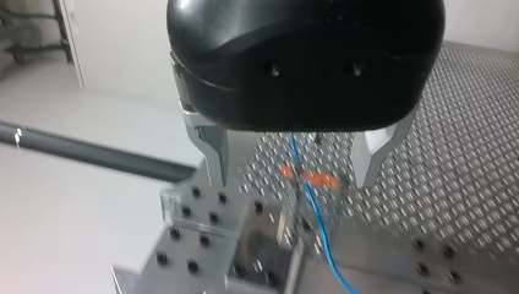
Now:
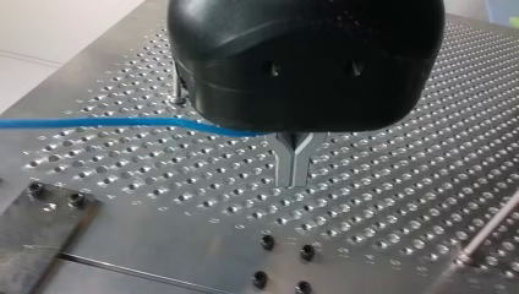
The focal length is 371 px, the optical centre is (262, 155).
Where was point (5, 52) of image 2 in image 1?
[91, 89]
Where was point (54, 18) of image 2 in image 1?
[137, 61]
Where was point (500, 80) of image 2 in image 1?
out of view
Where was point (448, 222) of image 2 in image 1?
out of view
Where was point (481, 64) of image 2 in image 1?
out of view
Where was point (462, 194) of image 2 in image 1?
out of view
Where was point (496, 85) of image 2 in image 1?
out of view
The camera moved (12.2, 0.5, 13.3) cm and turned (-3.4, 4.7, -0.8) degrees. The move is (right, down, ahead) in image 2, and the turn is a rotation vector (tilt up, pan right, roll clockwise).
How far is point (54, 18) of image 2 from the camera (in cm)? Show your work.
Match in image 1: (137, 61)
Lens distortion: small
With the camera's turn undone = (137, 61) rotated by (3.4, -4.7, 0.8) degrees = (101, 32)
Shift in x = 101 − 54 = 47 px
Pixels from centre = 101 − 262 = -161 px
Depth = (focal length × move right − pixels from centre × move ahead) / shift = (371 × 12.2 − (-161) × 13.3) / 47 = (4526.2 − (-2141.3)) / 47 = 6667.5 / 47 = 141.9 cm
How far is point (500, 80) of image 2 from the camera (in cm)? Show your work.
Match in image 1: out of view, so can't triangulate
Estimated depth ≈ 56.1 cm
